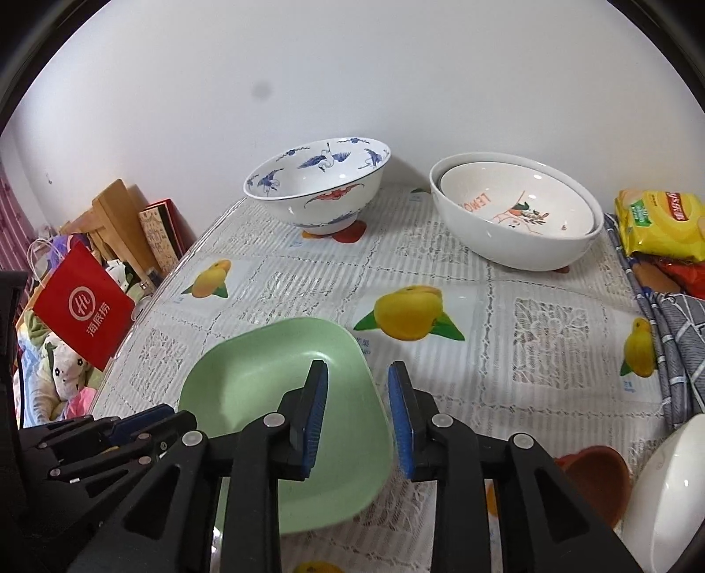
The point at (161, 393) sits 21.1 centimeters from the camera.
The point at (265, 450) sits 6.2 centimeters from the camera.
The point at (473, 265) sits 25.5 centimeters from the camera.
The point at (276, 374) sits 19.4 centimeters from the camera.
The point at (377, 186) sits 28.7 centimeters from the camera.
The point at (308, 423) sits 7.6 centimeters from the camera.
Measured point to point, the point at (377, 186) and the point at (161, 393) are 32.3 centimeters apart.
